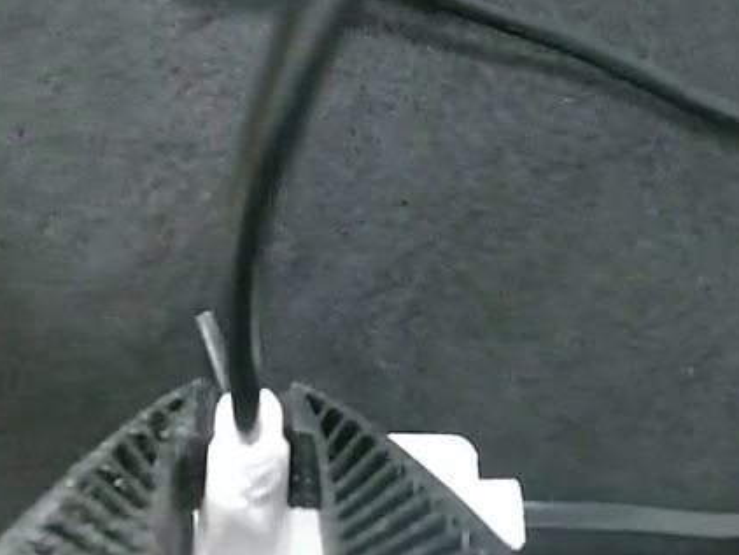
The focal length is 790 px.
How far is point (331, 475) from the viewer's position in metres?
0.11

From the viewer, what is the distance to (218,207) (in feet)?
0.57

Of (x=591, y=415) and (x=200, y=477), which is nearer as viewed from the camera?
(x=200, y=477)

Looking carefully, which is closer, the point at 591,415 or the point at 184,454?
the point at 184,454

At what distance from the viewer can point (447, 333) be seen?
0.17 m

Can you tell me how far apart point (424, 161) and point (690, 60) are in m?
0.07

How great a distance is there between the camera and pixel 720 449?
16.2 centimetres

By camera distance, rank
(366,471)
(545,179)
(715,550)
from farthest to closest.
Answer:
(545,179) > (715,550) > (366,471)

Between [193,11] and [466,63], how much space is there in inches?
2.58

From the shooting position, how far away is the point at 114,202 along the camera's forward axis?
0.17m

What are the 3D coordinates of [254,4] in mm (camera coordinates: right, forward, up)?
(-27, 190, 65)

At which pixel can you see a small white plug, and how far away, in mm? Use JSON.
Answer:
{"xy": [239, 503], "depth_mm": 116}

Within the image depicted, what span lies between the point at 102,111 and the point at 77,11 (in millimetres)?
28

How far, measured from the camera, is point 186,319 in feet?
0.54

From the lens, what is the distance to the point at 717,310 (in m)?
0.17

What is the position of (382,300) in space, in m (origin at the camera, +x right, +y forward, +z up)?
(0.003, 0.169, -0.005)

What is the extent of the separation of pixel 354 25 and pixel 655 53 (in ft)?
0.23

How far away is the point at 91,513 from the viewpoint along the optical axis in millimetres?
94

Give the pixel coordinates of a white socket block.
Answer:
[447, 475]
